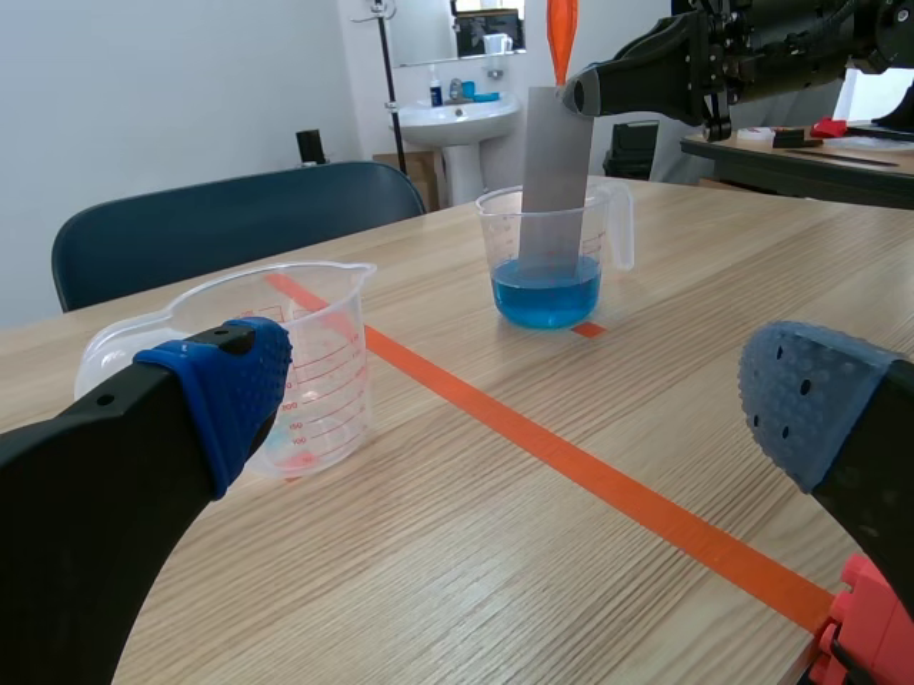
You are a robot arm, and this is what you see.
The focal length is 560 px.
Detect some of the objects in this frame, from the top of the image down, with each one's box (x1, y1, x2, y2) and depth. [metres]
- soap bottle: [430, 64, 444, 107]; 2.550 m
- white pedestal sink: [400, 93, 520, 206]; 2.327 m
- cardboard box: [373, 151, 441, 213]; 2.635 m
- dark blue chair: [51, 163, 426, 311]; 0.612 m
- clear plastic measuring cup: [477, 181, 634, 330]; 0.369 m
- blue liquid: [493, 257, 601, 330]; 0.380 m
- clear plastic measuring cup: [76, 263, 376, 478]; 0.261 m

